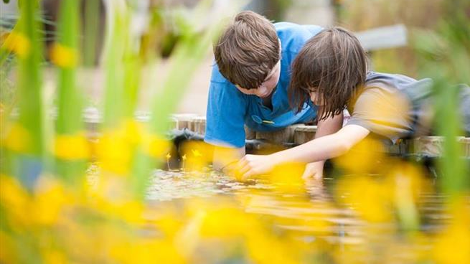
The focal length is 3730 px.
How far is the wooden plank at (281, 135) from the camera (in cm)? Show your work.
Edge pixels: (255, 133), (302, 125)
Actual span ≈ 12.9 cm
Span in the image = sqrt((302 - 255)^2 + (133 - 125)^2) = 48 px
Depth = focal length * actual span / span in the image = 3730 * 12.9 / 48 = 1002.4 cm
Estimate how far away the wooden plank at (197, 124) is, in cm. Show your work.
Edge pixels: (186, 126), (205, 126)
Actual span ≈ 5.3 cm
Span in the image = 205 - 186 = 19 px
Depth = focal length * actual span / span in the image = 3730 * 5.3 / 19 = 1040.5 cm
